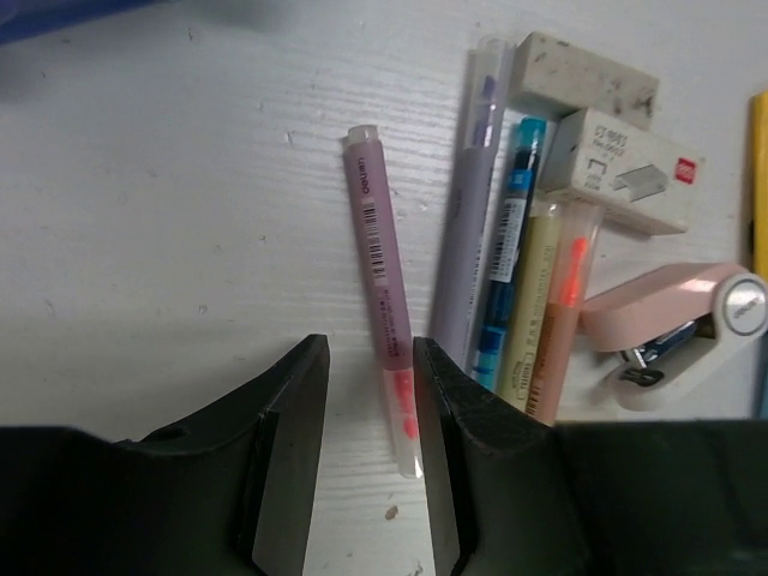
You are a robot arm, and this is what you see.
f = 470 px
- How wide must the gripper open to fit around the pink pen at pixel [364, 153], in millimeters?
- approx. 12 mm
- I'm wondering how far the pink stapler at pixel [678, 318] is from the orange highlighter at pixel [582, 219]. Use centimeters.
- approx. 4.9 cm
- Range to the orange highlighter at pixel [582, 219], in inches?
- approx. 6.7 in
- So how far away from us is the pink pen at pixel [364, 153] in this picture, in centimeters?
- approx. 15.4 cm
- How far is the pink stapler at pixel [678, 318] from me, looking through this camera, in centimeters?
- approx. 16.5 cm
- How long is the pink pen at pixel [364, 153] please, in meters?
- approx. 0.123 m
